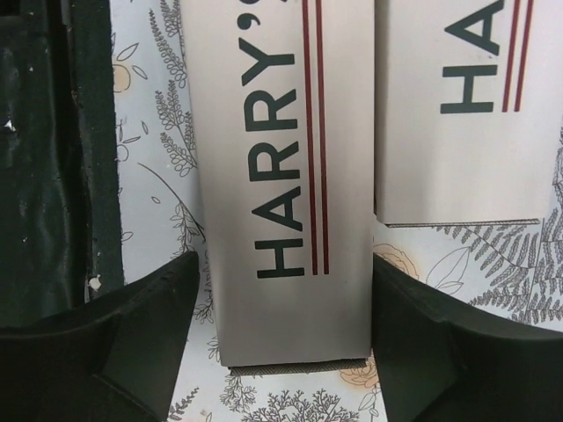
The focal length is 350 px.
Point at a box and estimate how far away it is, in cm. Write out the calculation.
Pixel: (280, 70)
Edges: (201, 183), (373, 183)
Size in pixels = 373 - 201 = 172 px
Physical size ≈ 5.3 cm
Distance = focal length × physical size / size in pixels = 350 × 5.3 / 172 = 10.8 cm
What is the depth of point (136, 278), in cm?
15.7
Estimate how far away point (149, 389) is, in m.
0.095
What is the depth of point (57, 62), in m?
0.140
